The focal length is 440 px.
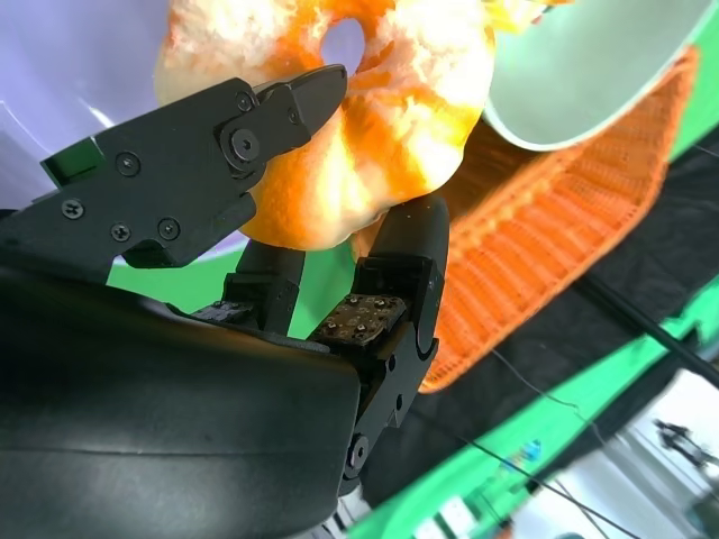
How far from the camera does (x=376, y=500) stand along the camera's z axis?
78.8 centimetres

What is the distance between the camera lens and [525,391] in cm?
81.0

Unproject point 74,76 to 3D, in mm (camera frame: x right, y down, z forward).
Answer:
(-122, -81, 182)

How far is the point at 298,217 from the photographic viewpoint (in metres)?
0.113

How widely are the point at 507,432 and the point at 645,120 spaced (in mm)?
615

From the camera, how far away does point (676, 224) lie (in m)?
0.899

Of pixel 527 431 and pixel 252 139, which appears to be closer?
pixel 252 139

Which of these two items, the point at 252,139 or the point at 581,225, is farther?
the point at 581,225

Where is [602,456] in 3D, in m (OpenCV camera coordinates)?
(0.889, 0.704, 1.615)

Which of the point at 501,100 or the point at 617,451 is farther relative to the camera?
the point at 617,451

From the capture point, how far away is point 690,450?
1229mm

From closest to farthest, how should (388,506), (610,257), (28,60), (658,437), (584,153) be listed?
1. (28,60)
2. (584,153)
3. (388,506)
4. (610,257)
5. (658,437)

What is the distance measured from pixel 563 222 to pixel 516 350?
1.575 feet

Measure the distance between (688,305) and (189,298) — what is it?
36.02 inches

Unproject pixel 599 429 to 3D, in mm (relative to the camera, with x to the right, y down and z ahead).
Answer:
(581, 400, 1071)

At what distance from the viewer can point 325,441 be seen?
0.230ft

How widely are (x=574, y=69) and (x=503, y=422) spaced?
666 mm

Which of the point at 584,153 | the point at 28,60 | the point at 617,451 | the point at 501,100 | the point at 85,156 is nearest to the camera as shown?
the point at 85,156

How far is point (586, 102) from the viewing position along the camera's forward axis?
274mm

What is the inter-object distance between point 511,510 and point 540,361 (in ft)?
2.394

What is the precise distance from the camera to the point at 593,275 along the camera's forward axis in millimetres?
888

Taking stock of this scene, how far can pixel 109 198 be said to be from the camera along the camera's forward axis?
0.061 meters

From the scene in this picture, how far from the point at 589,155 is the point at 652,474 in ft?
4.786
